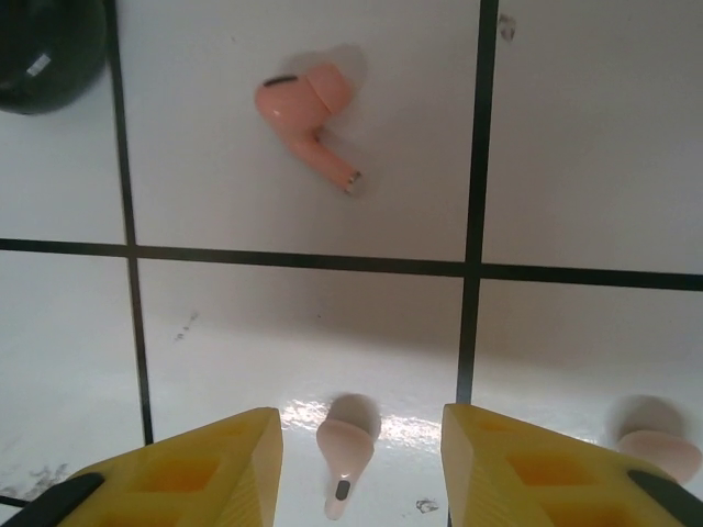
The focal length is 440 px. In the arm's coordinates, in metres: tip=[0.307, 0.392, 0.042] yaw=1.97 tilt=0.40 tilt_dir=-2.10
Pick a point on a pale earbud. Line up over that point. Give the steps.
Pale earbud: at (345, 445)
Where the gripper would land: (384, 378)
Offset right in the picture ≈ -0.012 m
Offset up in the picture ≈ -0.021 m
Picture right, in the arm's axes = (cos(yaw), sin(yaw)) = (cos(1.97), sin(1.97)) = (-0.389, 0.921)
Picture up, in the arm's axes = (-sin(yaw), cos(yaw)) = (-0.921, -0.389)
Move = offset right × picture right + offset up × picture up = -0.012 × (-0.389, 0.921) + (-0.021) × (-0.921, -0.389) = (0.024, -0.003) m
Target = tip + move = (0.307, 0.392) + (0.024, -0.003) = (0.331, 0.389) m
Length of the move = √(0.024² + (-0.003)²) = 0.024 m
Lined up before the move (within 0.02 m)? 0.024 ≥ 0.02, so no
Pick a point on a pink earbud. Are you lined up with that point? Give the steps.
Pink earbud: at (297, 104)
Where the gripper would land: (384, 378)
Offset right in the picture ≈ -0.017 m
Offset up in the picture ≈ 0.070 m
Picture right, in the arm's axes = (cos(yaw), sin(yaw)) = (cos(1.97), sin(1.97)) = (-0.389, 0.921)
Picture up, in the arm's axes = (-sin(yaw), cos(yaw)) = (-0.921, -0.389)
Move = offset right × picture right + offset up × picture up = -0.017 × (-0.389, 0.921) + 0.070 × (-0.921, -0.389) = (-0.058, -0.043) m
Target = tip + move = (0.307, 0.392) + (-0.058, -0.043) = (0.249, 0.349) m
Length of the move = √((-0.058)² + (-0.043)²) = 0.072 m
Lined up (within 0.02 m)? 0.072 ≥ 0.02, so no
